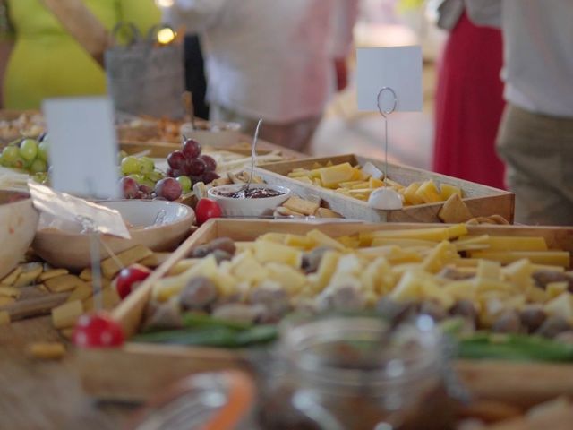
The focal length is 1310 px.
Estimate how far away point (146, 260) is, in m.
1.492
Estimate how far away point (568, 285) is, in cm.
137.0
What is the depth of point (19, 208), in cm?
147.2
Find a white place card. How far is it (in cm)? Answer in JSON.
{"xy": [82, 146], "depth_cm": 134.7}
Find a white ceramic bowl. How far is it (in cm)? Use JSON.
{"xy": [138, 230], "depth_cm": 152.6}
